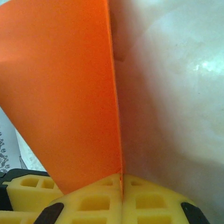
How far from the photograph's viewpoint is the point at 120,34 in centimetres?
9.0

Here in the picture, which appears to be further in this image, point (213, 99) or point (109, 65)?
point (109, 65)

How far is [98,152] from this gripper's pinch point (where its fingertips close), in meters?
0.02

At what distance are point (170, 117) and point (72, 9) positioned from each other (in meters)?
0.07

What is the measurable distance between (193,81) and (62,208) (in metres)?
0.06

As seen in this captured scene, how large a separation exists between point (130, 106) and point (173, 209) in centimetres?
5.2

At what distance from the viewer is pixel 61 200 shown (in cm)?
6.6

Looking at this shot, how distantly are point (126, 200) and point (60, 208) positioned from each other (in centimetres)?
2.3

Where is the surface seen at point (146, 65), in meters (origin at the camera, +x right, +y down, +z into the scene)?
(0.015, -0.021, 0.081)

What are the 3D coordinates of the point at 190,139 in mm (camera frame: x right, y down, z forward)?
(30, 10, 70)

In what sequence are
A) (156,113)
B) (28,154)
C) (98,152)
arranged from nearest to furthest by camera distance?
1. (156,113)
2. (98,152)
3. (28,154)

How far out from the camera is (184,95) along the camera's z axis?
0.224ft

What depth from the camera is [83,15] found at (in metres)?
0.10

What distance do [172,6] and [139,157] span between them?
0.233ft

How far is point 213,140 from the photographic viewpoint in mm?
62

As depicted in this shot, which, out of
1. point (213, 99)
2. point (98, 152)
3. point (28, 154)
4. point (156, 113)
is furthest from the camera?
point (28, 154)

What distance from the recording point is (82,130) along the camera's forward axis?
0.339ft

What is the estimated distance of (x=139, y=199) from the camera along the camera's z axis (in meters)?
0.07

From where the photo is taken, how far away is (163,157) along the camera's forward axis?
0.276ft

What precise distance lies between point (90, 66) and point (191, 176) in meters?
0.07

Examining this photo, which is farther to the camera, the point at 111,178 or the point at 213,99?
the point at 111,178

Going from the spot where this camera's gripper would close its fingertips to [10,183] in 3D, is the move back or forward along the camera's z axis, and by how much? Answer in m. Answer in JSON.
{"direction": "forward", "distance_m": 0.026}

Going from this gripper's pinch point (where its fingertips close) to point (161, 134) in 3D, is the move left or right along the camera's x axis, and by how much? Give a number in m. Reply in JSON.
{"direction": "right", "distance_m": 0.018}

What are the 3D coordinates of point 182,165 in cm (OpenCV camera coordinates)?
(3.0, 2.3, 7.6)

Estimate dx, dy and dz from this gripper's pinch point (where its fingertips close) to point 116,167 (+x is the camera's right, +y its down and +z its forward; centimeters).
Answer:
(-0.3, -0.6, 0.7)

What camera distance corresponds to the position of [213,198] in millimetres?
67

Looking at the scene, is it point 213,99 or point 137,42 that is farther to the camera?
point 137,42
